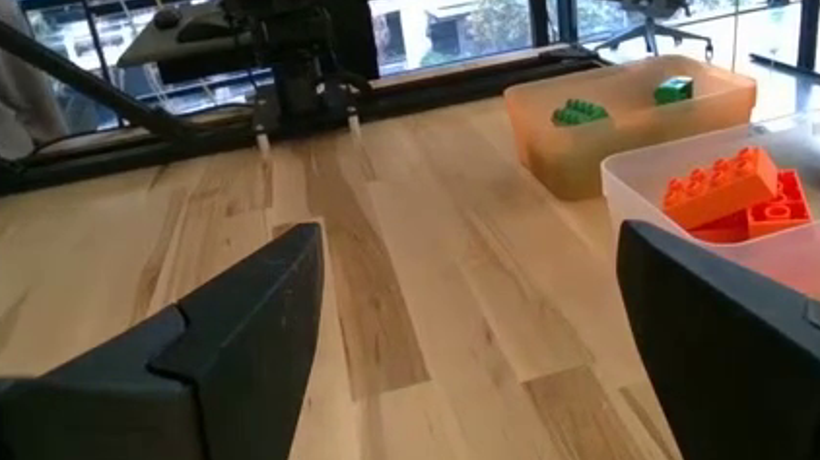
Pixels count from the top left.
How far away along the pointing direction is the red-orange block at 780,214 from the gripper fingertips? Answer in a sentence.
It's 22.7 cm.
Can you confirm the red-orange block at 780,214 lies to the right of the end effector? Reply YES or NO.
YES
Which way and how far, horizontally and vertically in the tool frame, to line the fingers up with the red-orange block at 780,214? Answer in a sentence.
Go 19.7 cm right and 11.2 cm down.
